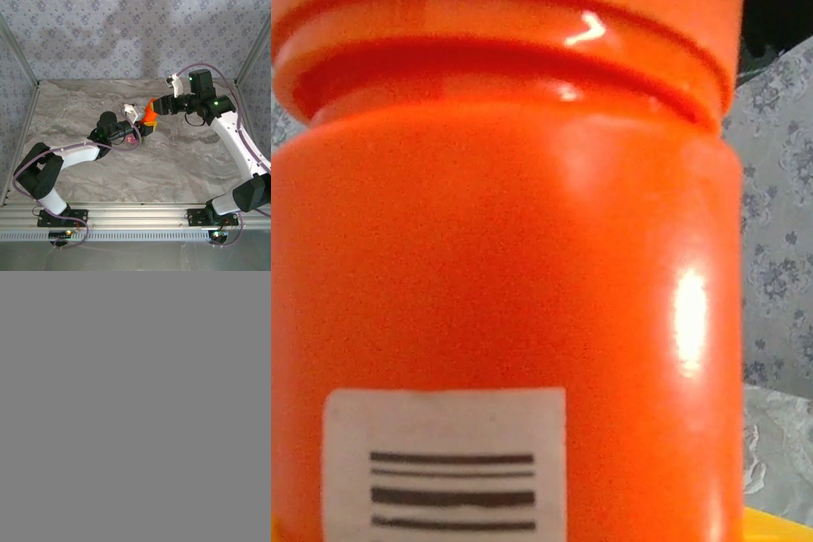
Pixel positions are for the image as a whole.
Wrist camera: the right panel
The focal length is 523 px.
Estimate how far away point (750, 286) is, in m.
0.593
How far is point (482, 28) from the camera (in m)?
0.043
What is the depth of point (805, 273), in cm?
56.3
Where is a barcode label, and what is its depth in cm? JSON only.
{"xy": [445, 516], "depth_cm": 4.5}
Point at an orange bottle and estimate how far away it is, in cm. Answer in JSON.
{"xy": [501, 263], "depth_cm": 4.3}
